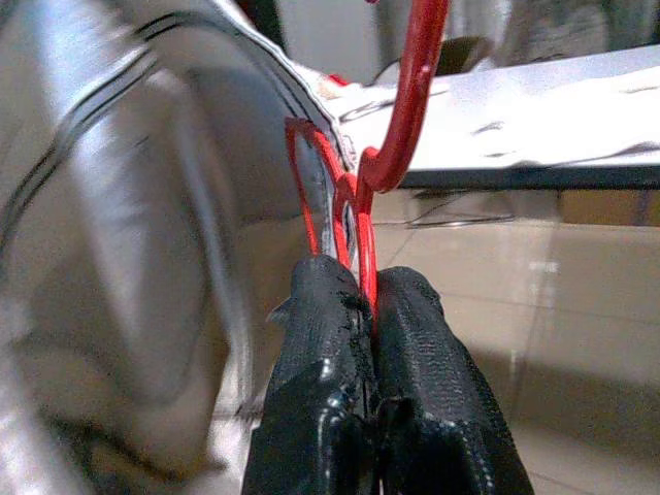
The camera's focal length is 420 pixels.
The spot at (354, 335) is at a depth of 3in.
Relative to the camera, the spot at (524, 116) sits at a depth of 19in.
From the viewpoint of this photo, the spot at (563, 473) is 32in away.
The direct distance between the spot at (371, 92) and the spot at (356, 349) works out to 31in.
The spot at (371, 92) is at a depth of 31in.
From the lens, the spot at (365, 305) is about 3in away.
The spot at (365, 305) and the spot at (524, 116) sit about 19in from each other.
